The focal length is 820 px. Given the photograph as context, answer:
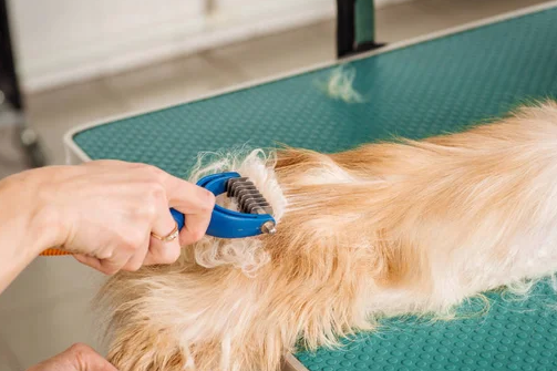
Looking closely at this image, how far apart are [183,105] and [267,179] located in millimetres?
617

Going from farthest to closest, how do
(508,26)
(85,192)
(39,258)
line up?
(39,258)
(508,26)
(85,192)

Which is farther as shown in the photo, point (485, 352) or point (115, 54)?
point (115, 54)

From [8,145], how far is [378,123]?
1604 millimetres

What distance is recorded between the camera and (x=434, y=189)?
3.38 feet

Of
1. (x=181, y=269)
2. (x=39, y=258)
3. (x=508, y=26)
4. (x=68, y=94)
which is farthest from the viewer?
(x=68, y=94)

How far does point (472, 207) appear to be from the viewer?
1.00 m

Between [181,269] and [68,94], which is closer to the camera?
[181,269]

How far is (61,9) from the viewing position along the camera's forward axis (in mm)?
2921

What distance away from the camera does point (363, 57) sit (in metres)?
1.72

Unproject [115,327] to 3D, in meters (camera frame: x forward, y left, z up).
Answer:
(0.97, 0.19, -0.17)

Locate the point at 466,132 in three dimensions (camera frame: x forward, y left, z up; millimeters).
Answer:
(1169, -269, 76)

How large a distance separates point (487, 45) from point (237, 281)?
3.34 ft

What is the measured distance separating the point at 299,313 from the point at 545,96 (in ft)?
2.57

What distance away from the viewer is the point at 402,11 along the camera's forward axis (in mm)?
3439

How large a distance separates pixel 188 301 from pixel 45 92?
224 centimetres

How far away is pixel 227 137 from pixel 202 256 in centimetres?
52

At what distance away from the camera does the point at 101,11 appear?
3.00m

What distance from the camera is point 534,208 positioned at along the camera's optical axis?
1.01 metres

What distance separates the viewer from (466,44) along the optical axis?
1.75 m

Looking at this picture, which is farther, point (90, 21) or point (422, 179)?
point (90, 21)

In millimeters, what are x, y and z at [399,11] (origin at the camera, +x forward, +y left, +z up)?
(3443, -508, 732)

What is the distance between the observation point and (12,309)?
1.98 m
